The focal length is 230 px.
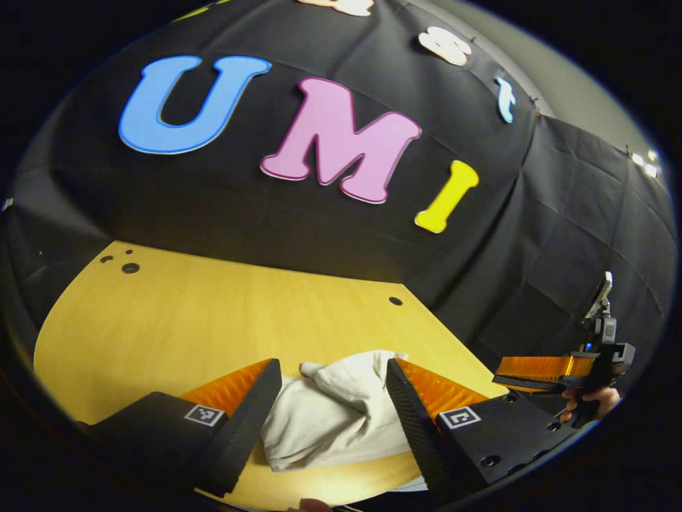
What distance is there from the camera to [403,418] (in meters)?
0.084

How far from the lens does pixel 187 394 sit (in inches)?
2.86

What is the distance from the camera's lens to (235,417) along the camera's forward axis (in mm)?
64

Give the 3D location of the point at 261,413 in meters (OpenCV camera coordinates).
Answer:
(-0.042, 0.094, 0.087)

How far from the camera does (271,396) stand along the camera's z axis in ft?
0.367

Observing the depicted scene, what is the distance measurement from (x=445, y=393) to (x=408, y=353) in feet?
1.799

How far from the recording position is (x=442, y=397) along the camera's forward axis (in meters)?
0.082

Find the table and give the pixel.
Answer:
[181, 320]

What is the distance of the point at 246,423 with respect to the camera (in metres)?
0.065

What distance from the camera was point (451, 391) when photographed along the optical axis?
8.6 centimetres

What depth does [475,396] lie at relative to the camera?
7.6 cm

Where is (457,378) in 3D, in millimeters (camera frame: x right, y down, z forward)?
(335, 395, 500)
